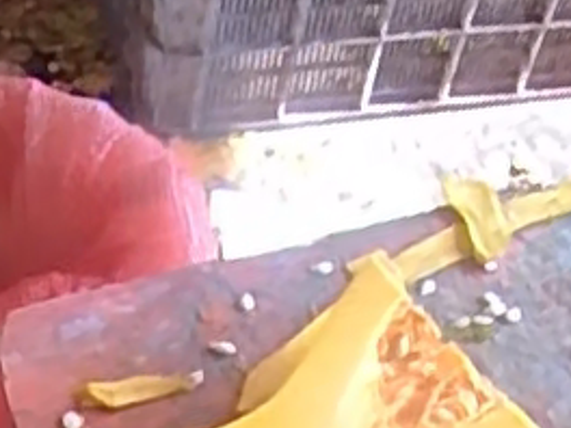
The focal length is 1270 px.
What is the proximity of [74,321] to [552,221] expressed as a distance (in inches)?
10.36

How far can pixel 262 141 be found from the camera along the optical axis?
3.730ft

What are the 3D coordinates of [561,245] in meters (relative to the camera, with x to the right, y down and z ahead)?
(0.146, 0.017, 0.681)

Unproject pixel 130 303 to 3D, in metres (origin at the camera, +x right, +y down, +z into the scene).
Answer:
(-0.075, 0.044, 0.614)

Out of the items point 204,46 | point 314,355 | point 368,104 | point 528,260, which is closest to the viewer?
point 314,355

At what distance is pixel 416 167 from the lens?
118.0 cm

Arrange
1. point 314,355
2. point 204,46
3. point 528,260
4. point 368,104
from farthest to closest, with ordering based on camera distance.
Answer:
point 368,104
point 204,46
point 528,260
point 314,355

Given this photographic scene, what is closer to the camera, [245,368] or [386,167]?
[245,368]

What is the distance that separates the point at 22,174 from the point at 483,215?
37.1 centimetres

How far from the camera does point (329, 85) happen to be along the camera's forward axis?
1.155 meters

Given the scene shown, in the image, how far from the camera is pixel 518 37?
1.179 metres

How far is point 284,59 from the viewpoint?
110.9cm

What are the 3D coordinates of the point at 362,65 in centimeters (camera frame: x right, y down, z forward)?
(6.9, -13.4, 114.9)

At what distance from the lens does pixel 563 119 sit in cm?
123.0

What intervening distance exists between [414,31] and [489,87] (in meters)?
0.120

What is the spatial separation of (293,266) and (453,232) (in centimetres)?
9.1

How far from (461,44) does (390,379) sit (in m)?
0.679

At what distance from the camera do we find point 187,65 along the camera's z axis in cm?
108.0

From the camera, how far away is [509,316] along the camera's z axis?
2.103 feet

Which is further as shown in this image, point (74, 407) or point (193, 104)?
point (193, 104)

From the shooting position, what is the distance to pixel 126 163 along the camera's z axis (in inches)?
33.31

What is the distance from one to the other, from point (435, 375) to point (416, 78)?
67.4cm
